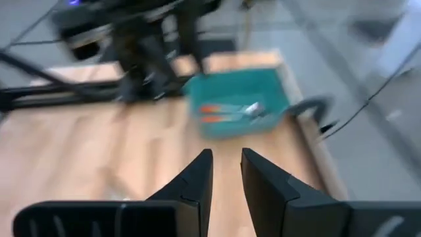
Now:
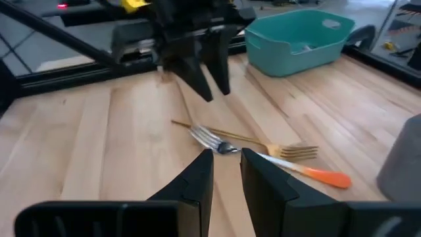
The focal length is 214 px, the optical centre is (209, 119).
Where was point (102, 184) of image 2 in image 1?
hidden
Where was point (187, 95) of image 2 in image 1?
[127, 140]
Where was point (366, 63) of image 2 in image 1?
[299, 139]
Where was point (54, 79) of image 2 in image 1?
[39, 99]
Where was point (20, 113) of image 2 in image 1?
[8, 127]
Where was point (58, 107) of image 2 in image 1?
[34, 128]
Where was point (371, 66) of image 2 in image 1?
[301, 145]
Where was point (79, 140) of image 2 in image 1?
[34, 168]
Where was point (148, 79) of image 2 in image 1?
[109, 111]
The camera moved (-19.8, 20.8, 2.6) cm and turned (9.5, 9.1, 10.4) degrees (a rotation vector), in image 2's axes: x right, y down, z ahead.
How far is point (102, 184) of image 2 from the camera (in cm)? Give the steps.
Match in image 1: hidden, so can't triangulate
Depth ~ 26.5 cm
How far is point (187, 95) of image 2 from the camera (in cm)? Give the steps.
Match in image 1: (127, 140)
Lens distortion: small
Corrected for the turn = (127, 140) rotated by (-9.5, -9.1, -10.4) degrees = (90, 200)
Disparity in y = 200 - 95 = 105 px
Pixels from centre = 200 - 119 = 81 px
Depth = (focal length * move down - pixels from centre * move ahead) / disparity = (214 * 20.8 - 81 * 2.6) / 105 = (4451.2 - 210.6) / 105 = 4240.6 / 105 = 40.4 cm
